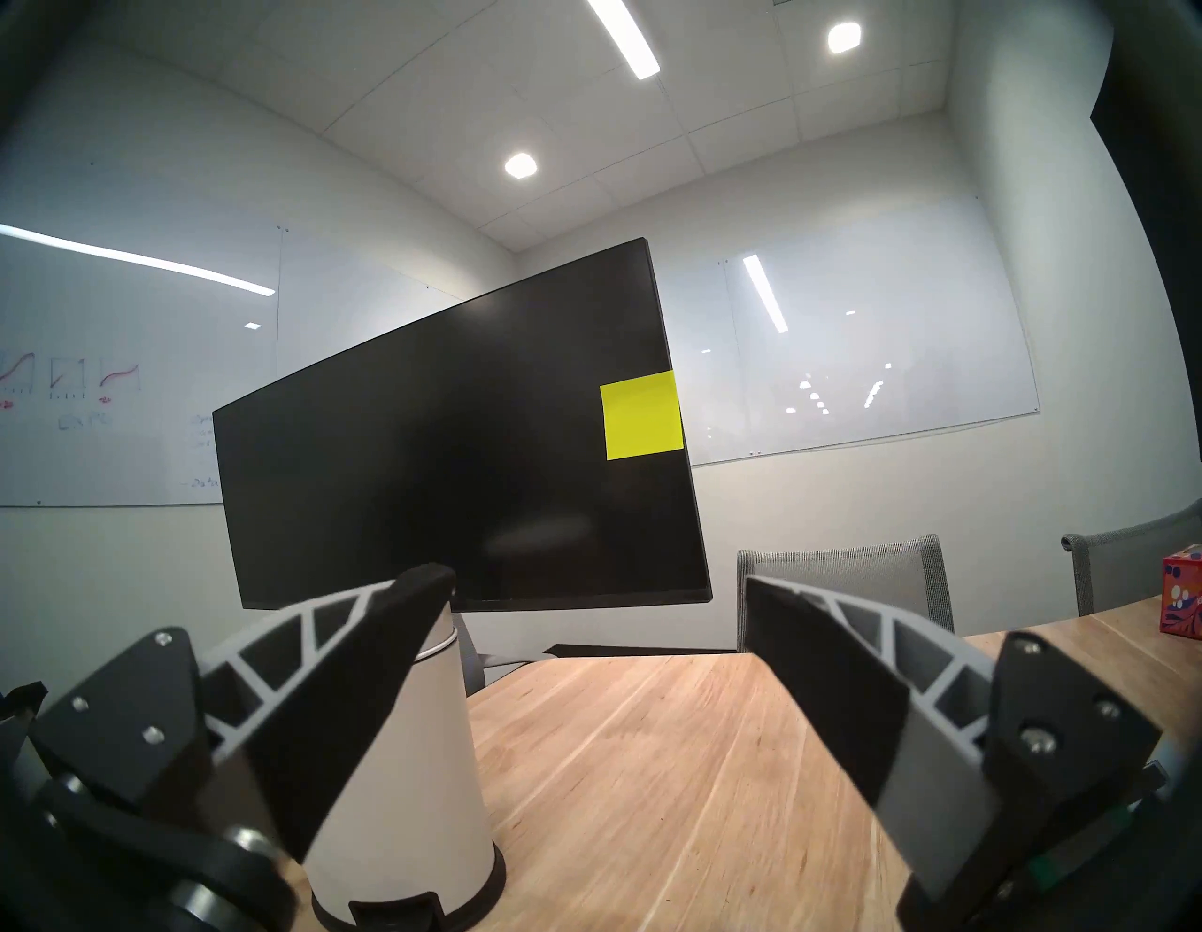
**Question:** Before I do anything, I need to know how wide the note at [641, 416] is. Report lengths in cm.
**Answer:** Around 7.5 cm across.

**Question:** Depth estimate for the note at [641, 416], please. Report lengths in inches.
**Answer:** 17.3 in, roughly.

